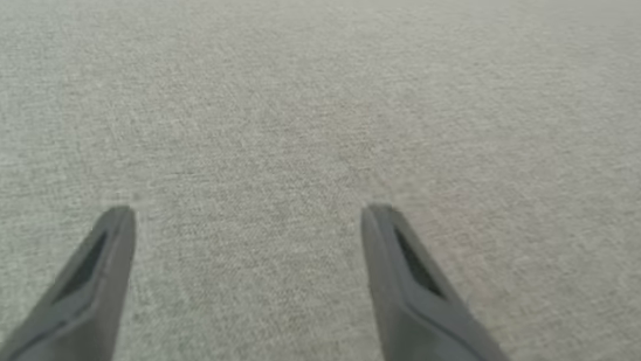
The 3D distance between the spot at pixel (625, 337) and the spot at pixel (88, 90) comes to 174 millimetres.
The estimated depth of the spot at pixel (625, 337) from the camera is 153 millimetres.
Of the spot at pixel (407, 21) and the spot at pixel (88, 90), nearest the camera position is the spot at pixel (88, 90).
